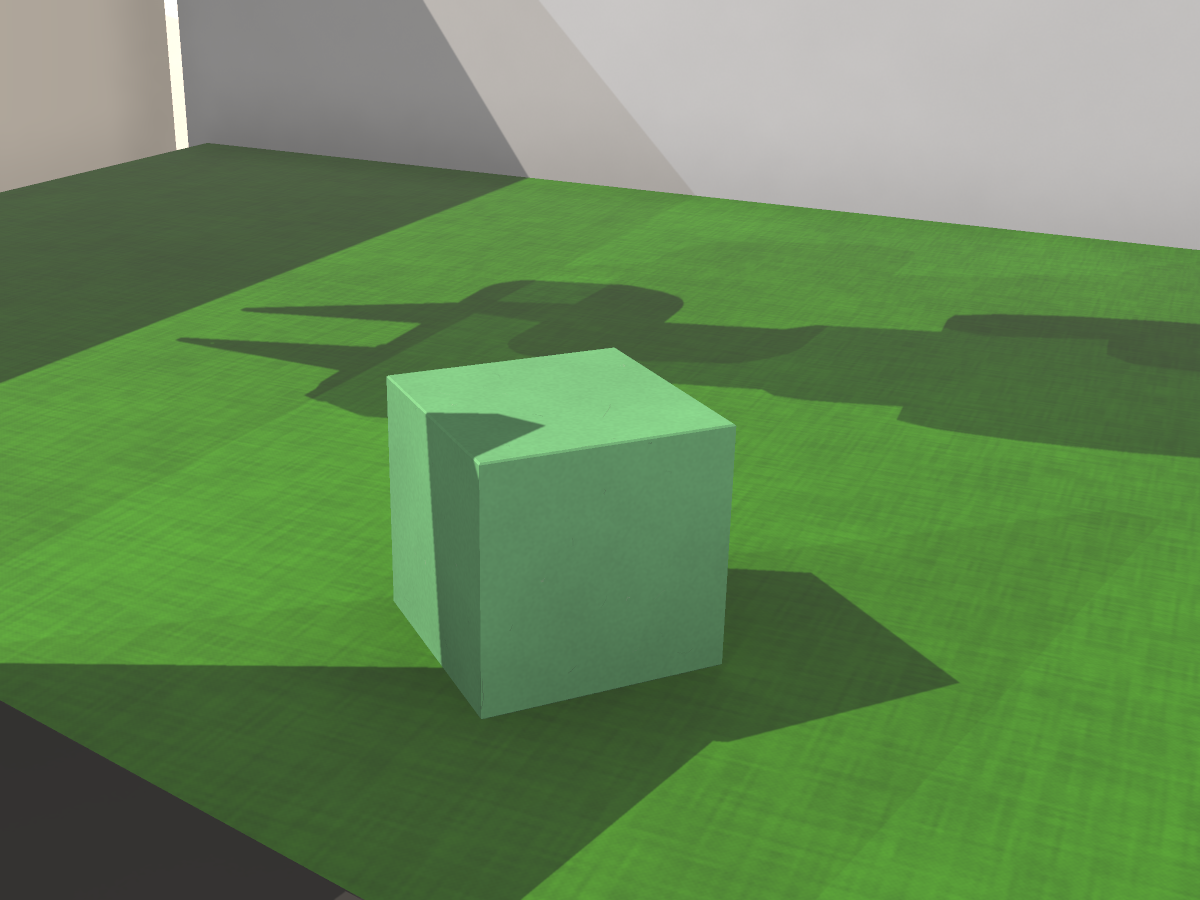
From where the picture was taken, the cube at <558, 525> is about 24.1 centimetres away.
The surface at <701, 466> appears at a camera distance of 24.9 centimetres.
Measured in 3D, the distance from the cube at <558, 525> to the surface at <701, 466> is 2.7 centimetres.
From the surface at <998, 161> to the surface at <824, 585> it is 35.4 centimetres.
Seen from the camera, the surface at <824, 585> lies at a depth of 29.7 centimetres.
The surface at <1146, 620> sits 28.7 centimetres from the camera.
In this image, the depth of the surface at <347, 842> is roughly 21.6 centimetres.
